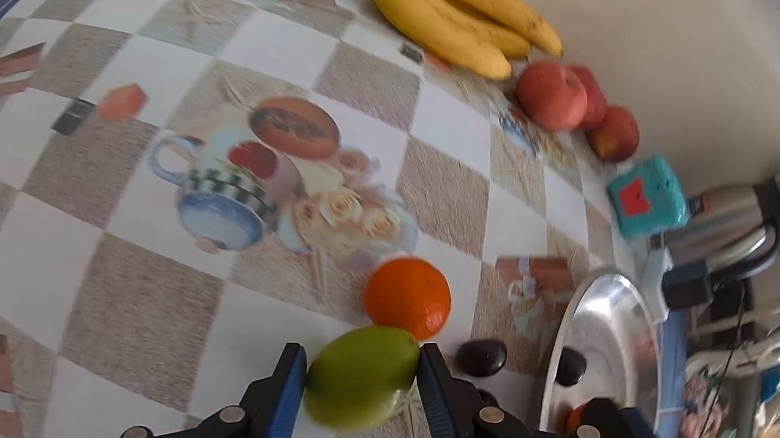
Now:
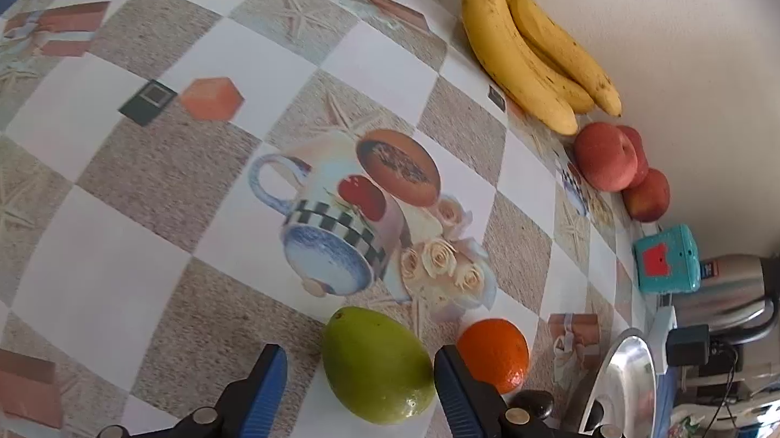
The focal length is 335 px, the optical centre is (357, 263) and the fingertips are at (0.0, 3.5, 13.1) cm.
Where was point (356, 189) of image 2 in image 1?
[245, 153]
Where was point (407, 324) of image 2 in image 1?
[307, 273]
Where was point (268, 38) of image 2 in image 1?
[170, 43]
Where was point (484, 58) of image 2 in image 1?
[393, 19]
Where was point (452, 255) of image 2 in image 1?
[356, 202]
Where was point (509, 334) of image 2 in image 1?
[417, 270]
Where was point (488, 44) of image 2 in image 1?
[393, 4]
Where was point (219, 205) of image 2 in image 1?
[125, 186]
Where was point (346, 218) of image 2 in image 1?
[236, 180]
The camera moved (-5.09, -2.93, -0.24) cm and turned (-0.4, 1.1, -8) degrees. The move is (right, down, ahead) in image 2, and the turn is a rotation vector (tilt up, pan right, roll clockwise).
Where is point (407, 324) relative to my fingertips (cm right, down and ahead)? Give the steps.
Same point in image 1: (307, 273)
Lens distortion: small
Corrected for the turn = (307, 273) rotated by (0.4, -1.1, 8) degrees = (300, 263)
Shift in x = 300 - 407 = -107 px
Pixels from centre = 300 - 357 = -57 px
Depth = (focal length × move right - pixels from centre × move ahead) / shift = (335 × (-5.09) - (-57) × (-0.24)) / (-107) = (-1705.15 - 13.68) / (-107) = -1718.83 / (-107) = 16.1 cm
Right of the camera = (x - centre x) × depth / focal length = (407 - 357) × 16.1 / 335 = 2.4 cm
Down from the camera = (y - centre y) × depth / focal length = (324 - 263) × 16.1 / 335 = 2.9 cm
Offset = (right, down, depth) - fingertips = (2.4, 2.9, 16.1) - (0.0, 3.5, 13.1) = (2.4, -0.6, 3.0) cm
Between the fingers? no
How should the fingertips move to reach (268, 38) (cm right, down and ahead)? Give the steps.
Same point in image 1: (170, 43)
Lens distortion: too large to triangulate
Depth ≈ 15.3 cm
Right of the camera ≈ -5.0 cm
Down from the camera ≈ -12.7 cm
Offset = (right, down, depth) - fingertips = (-5.0, -12.7, 15.3) - (0.0, 3.5, 13.1) = (-5.0, -16.2, 2.2) cm
Between the fingers? no
